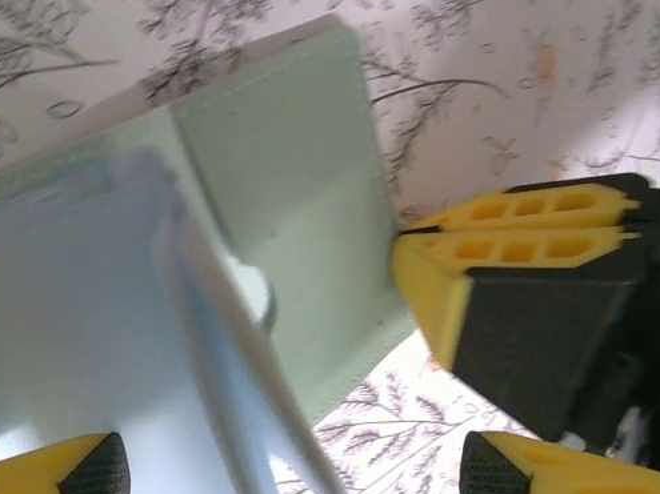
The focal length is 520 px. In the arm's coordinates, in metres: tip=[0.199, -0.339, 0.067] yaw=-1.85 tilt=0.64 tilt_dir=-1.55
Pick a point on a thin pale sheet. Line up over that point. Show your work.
Thin pale sheet: at (242, 386)
Going straight down, the gripper lands at: (184, 362)
Error right in the picture ≈ 0.016 m
Error up in the picture ≈ -0.012 m
Picture right, in the arm's axes = (cos(yaw), sin(yaw)) = (cos(-1.85), sin(-1.85)) = (-0.276, -0.961)
Picture up, in the arm's axes = (-sin(yaw), cos(yaw)) = (0.961, -0.276)
Move = error right * picture right + error up * picture up = 0.016 * (-0.276, -0.961) + (-0.012) * (0.961, -0.276) = (-0.016, -0.012) m
New position = tip + move = (0.199, -0.339) + (-0.016, -0.012) = (0.183, -0.351) m
Distance to move = sqrt((-0.016)^2 + (-0.012)^2) = 0.02000 m
Lined up before moving (within 0.02 m)? 0.02000 >= 0.02, so no
